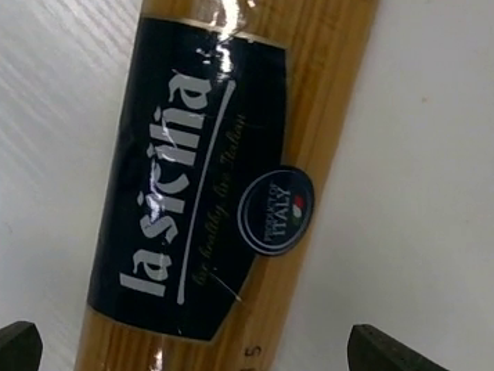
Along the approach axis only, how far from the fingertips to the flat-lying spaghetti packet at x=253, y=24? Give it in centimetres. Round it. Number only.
8
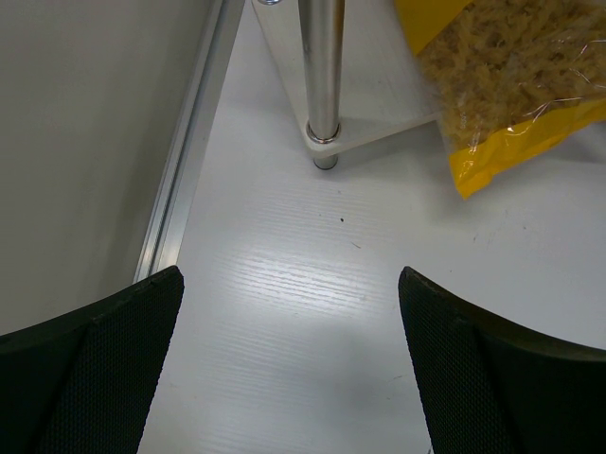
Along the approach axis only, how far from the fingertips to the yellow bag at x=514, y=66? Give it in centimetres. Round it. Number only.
20
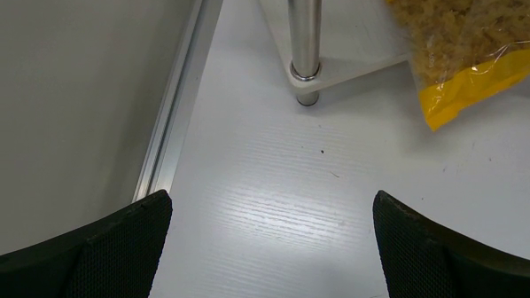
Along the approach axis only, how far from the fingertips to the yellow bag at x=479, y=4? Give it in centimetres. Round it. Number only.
21
